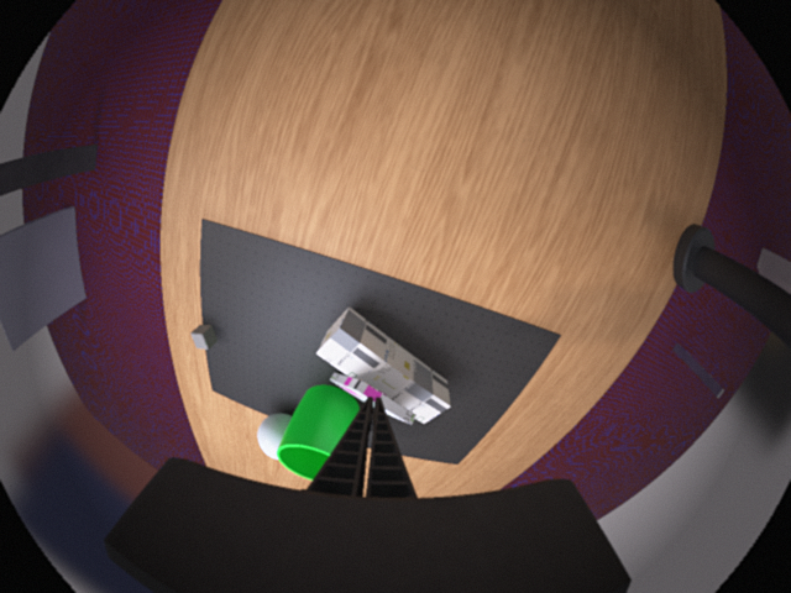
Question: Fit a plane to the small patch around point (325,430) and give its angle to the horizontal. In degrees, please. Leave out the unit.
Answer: 89

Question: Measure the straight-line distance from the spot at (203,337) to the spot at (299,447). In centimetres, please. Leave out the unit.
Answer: 18

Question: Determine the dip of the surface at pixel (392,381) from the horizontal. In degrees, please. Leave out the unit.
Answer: 0

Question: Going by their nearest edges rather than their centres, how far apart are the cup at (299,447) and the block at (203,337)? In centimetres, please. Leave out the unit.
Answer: 13

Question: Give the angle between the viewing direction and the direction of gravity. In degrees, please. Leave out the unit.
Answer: 25

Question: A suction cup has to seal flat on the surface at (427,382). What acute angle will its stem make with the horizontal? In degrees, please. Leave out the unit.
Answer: 1

